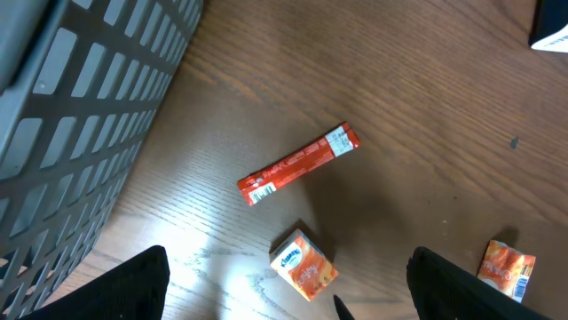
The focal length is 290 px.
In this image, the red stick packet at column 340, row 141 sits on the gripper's right.
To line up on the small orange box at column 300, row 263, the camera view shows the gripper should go down.
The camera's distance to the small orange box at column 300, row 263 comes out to thirty-six centimetres.
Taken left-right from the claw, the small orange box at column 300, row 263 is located two centimetres right.
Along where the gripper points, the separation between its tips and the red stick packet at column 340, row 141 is twenty-six centimetres.
